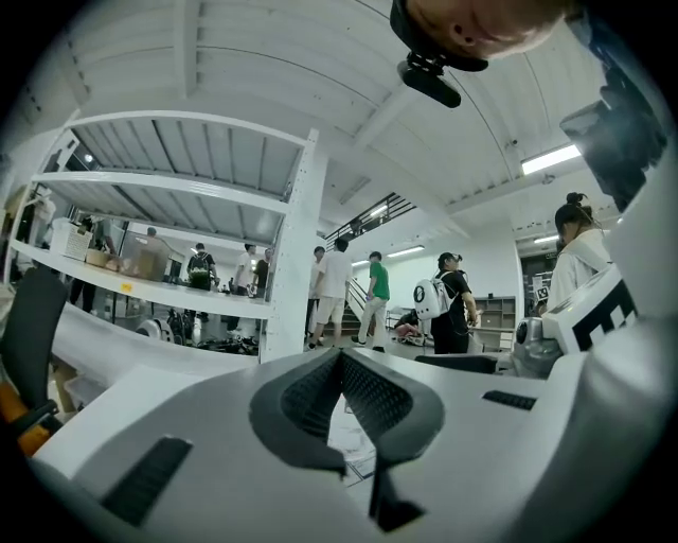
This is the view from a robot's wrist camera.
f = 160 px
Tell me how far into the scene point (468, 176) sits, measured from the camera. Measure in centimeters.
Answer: 167.7 centimeters
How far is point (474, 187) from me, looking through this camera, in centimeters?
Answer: 182.6 centimeters
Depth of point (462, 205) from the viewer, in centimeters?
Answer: 213.5 centimeters
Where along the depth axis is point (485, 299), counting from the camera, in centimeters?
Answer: 248.0 centimeters
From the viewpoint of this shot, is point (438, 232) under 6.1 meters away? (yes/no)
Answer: yes
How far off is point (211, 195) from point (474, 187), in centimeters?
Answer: 302.7 centimeters
